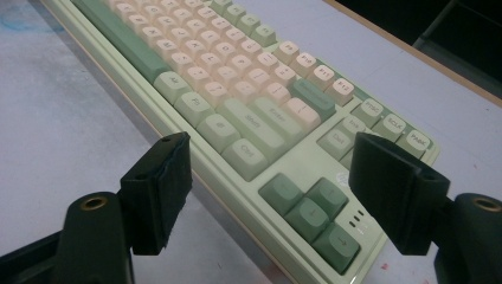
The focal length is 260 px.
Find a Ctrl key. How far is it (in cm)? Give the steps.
Location: (243, 156)
Edges: (232, 144), (259, 173)
Size in the image = √((259 − 232)² + (173 − 144)²) = 40 px
Actual size ≈ 2.2 cm
Depth = focal length × actual size ÷ size in the image = 260 × 2.2 ÷ 40 = 14.3 cm
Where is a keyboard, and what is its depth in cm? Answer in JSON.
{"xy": [221, 82], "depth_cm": 18.3}
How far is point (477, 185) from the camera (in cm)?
22.7
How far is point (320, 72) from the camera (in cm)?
20.4
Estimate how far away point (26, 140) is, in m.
0.148
